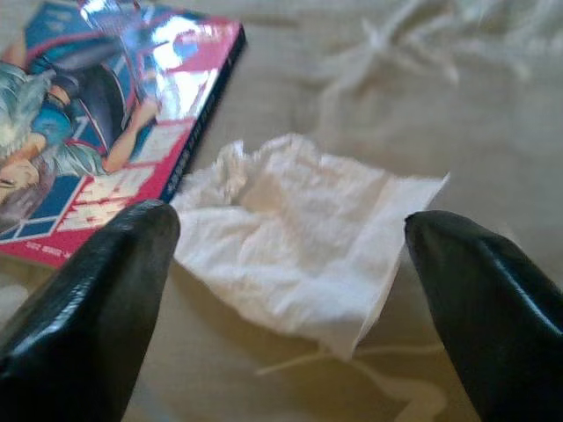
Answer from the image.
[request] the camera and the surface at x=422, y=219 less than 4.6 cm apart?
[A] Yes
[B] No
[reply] [B] No
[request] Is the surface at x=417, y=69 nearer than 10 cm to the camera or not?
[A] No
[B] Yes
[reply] [A] No
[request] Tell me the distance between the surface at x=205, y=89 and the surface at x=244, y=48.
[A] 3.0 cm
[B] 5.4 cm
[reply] [B] 5.4 cm
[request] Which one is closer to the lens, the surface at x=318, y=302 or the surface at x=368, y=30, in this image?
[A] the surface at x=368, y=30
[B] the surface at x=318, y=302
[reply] [B] the surface at x=318, y=302
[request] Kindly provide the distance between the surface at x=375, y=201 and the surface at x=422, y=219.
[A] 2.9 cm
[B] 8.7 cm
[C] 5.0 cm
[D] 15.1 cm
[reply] [B] 8.7 cm
